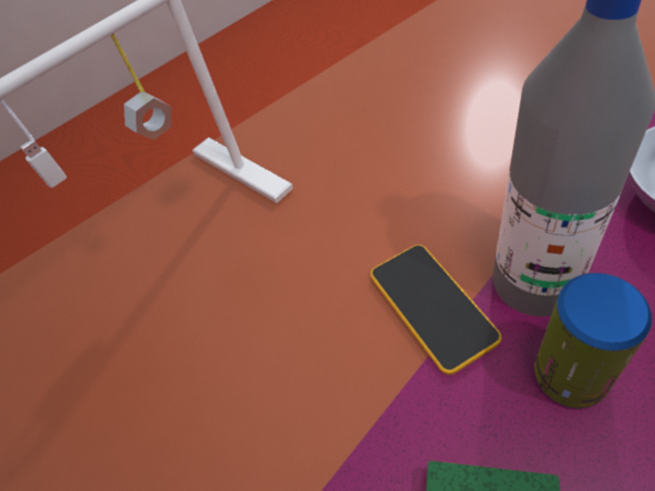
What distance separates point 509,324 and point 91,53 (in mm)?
2432

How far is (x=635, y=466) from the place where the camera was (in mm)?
413

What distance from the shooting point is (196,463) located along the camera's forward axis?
1.574 feet

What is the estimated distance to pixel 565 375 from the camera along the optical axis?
41.0 centimetres

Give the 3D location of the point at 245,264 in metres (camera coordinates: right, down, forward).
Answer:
(-0.092, 0.021, 0.609)

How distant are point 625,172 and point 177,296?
45.8 cm

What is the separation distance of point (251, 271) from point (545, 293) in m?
0.31

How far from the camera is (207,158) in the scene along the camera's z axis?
714 mm

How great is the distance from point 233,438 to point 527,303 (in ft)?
0.99

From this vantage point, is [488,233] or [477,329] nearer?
[477,329]

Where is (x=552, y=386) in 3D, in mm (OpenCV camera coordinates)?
(193, 121, 438)

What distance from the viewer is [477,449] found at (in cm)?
44.3

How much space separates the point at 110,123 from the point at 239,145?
75.93 inches

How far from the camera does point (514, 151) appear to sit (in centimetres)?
39.6

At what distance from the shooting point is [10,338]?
598 millimetres

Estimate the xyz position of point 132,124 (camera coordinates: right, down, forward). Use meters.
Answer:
(-0.191, -0.120, 0.538)

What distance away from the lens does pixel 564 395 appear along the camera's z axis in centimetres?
43.4

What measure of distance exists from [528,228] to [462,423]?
18.1 centimetres

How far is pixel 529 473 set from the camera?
397mm
